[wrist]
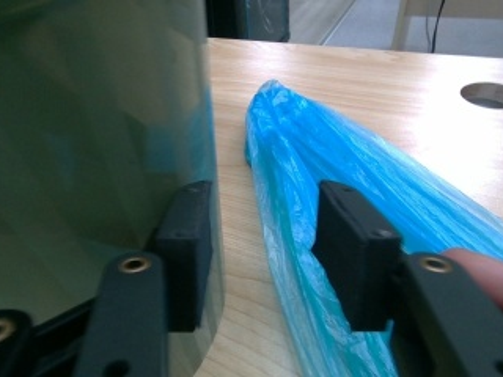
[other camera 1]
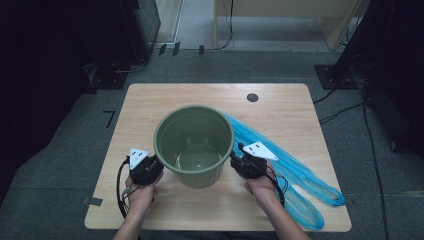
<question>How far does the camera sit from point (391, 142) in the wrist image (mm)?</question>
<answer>About 287 millimeters</answer>
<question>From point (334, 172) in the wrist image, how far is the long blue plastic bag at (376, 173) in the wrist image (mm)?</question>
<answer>About 28 millimeters</answer>
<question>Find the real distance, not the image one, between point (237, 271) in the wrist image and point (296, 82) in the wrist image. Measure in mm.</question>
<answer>About 243 millimeters</answer>
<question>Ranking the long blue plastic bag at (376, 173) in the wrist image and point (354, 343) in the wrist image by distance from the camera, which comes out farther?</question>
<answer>The long blue plastic bag at (376, 173) in the wrist image</answer>
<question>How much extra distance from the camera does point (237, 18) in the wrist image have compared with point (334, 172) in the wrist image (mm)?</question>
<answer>About 1135 millimeters</answer>
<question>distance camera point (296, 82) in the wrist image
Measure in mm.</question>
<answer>About 377 millimeters</answer>
